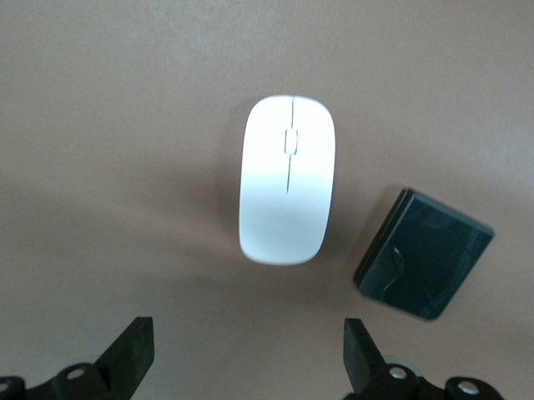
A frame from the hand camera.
[request] Told to pick the object farther left in the photo, which should the robot choose: the phone @ (x=425, y=254) or the mouse @ (x=288, y=179)?
(A) the phone
(B) the mouse
[reply] B
[request] If this photo were cropped to just its left half, would most of the phone @ (x=425, y=254) survive the crop?
(A) yes
(B) no
[reply] B
